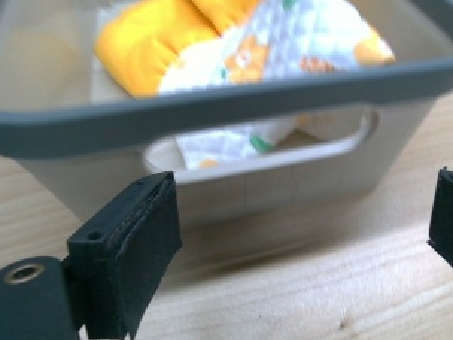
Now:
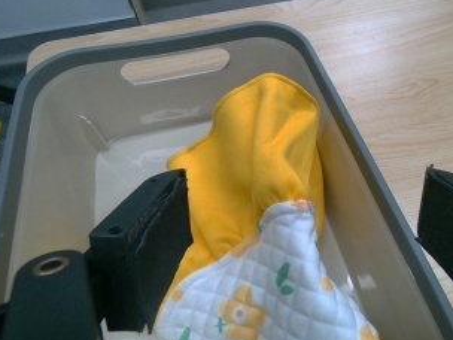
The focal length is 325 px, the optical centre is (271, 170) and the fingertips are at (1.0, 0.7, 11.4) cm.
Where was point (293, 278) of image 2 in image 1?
out of view
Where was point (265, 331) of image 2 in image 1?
[270, 61]
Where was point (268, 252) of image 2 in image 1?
[274, 0]
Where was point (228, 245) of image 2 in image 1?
[232, 22]
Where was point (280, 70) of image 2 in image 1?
out of view
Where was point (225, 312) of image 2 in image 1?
[229, 63]
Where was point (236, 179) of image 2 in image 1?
out of view
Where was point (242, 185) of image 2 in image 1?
out of view
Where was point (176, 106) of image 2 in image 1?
out of view
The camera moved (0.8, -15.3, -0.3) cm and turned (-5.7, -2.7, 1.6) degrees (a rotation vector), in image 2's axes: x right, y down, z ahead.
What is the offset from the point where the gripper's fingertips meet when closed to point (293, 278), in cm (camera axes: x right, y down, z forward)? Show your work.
Same point in image 1: out of view, so can't triangulate
Estimated depth: about 14.9 cm
Right of the camera = (x - centre x) * depth / focal length = (293 - 271) * 14.9 / 325 = 1.0 cm
Down from the camera = (y - centre y) * depth / focal length = (278 - 170) * 14.9 / 325 = 5.0 cm
From the fingertips = (right, down, depth) - fingertips = (1.0, 5.0, 14.9) - (1.0, 0.7, 11.4) = (0.0, 4.3, 3.5) cm
Between the fingers? no
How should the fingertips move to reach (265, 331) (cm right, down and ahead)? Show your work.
Same point in image 1: (270, 61)
Lens distortion: small
Without the rotation = (270, 61) rotated by (5.7, 2.7, -1.6) degrees = (282, 23)
Parallax in y = 23 - 331 = -308 px
Pixels from centre = 23 - 170 = -147 px
Depth = (focal length * move down - pixels from centre * move ahead) / parallax = (325 * (-15.3) - (-147) * (-0.3)) / (-308) = (-4972.5 - 44.1) / (-308) = -5016.6 / (-308) = 16.3 cm
Right of the camera = (x - centre x) * depth / focal length = (265 - 271) * 16.3 / 325 = -0.3 cm
Down from the camera = (y - centre y) * depth / focal length = (331 - 170) * 16.3 / 325 = 8.1 cm
From the fingertips = (right, down, depth) - fingertips = (-0.3, 8.1, 16.3) - (1.0, 0.7, 11.4) = (-1.3, 7.4, 4.9) cm
Between the fingers? no
